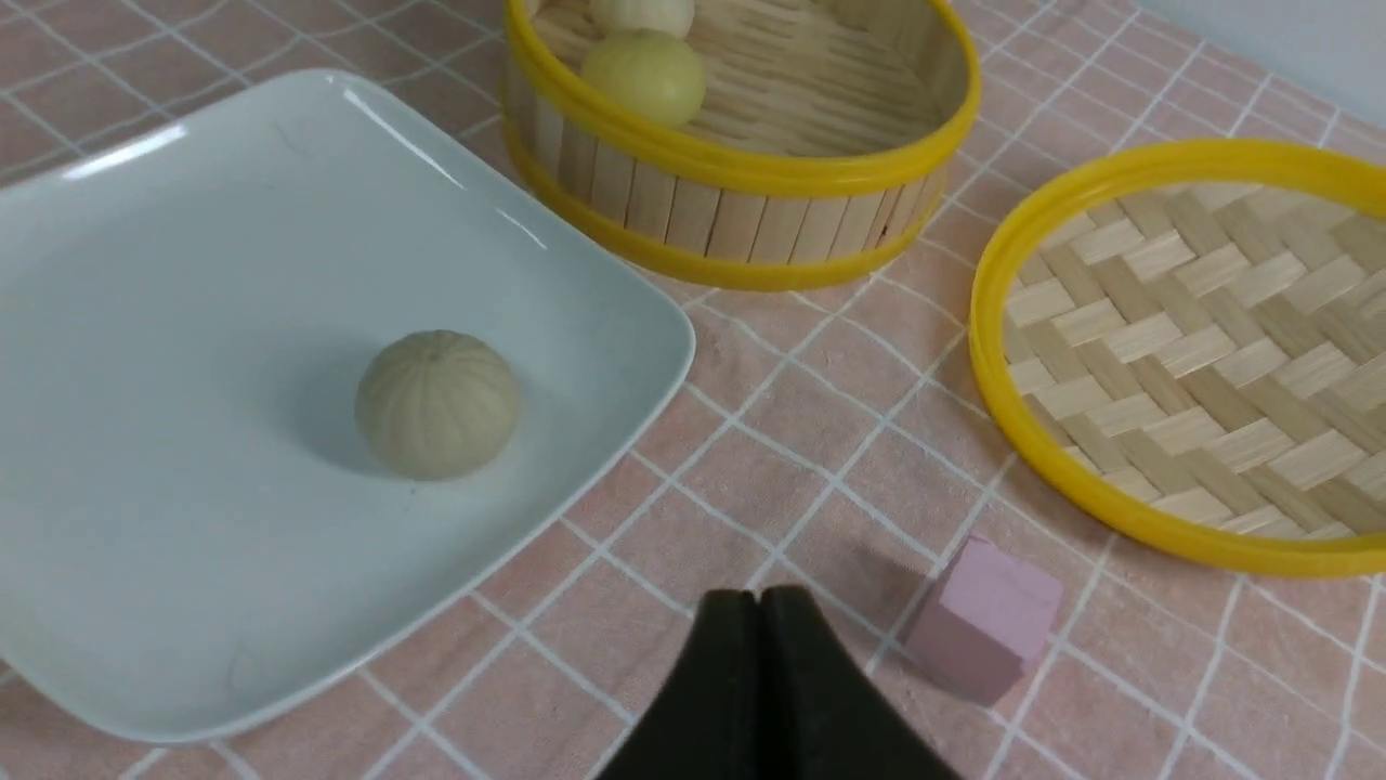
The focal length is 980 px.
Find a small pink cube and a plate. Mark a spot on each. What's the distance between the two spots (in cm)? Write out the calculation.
Small pink cube: at (989, 613), depth ≈ 30.9 cm
Plate: at (290, 231), depth ≈ 40.3 cm
Offset across the image ≈ 29.3 cm
Depth offset = 40.3 - 30.9 = 9.4 cm
Distance = sqrt(offset across the image^2 + depth offset^2) = sqrt(29.3^2 + 9.4^2) = 30.8 cm
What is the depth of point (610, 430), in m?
0.353
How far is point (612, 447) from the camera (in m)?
0.342
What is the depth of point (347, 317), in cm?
37.9
